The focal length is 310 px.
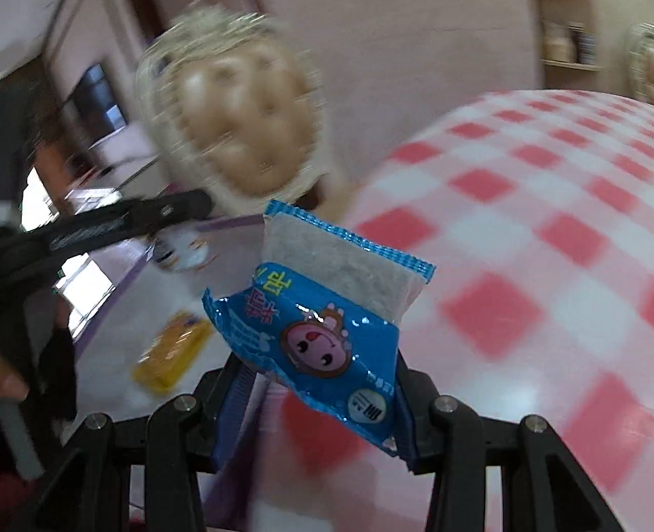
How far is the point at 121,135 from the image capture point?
2116mm

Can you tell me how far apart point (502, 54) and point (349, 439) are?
1054 mm

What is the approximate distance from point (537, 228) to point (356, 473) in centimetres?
21.7

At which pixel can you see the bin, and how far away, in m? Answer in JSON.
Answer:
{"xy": [231, 223], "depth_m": 0.367}

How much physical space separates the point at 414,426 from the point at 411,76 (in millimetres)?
1109

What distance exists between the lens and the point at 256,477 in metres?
0.131

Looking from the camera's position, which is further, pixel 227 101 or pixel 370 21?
pixel 370 21

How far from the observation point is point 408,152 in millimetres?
350

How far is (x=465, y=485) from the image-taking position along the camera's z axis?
0.161 feet

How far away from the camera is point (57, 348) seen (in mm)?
129

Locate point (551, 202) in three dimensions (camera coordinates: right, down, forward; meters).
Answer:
(0.204, -0.057, 0.227)

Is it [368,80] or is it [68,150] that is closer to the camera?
[368,80]

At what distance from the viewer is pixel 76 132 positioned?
246.0 centimetres

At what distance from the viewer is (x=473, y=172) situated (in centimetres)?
28.8

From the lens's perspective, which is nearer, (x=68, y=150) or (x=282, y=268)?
(x=282, y=268)

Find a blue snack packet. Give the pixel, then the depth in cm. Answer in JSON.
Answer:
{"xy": [328, 335], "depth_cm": 8.8}

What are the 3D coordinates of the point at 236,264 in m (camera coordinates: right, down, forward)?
(-0.118, -0.002, 0.399)

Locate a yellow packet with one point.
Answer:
(175, 350)

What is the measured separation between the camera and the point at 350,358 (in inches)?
3.45

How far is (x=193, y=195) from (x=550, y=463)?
0.224 metres
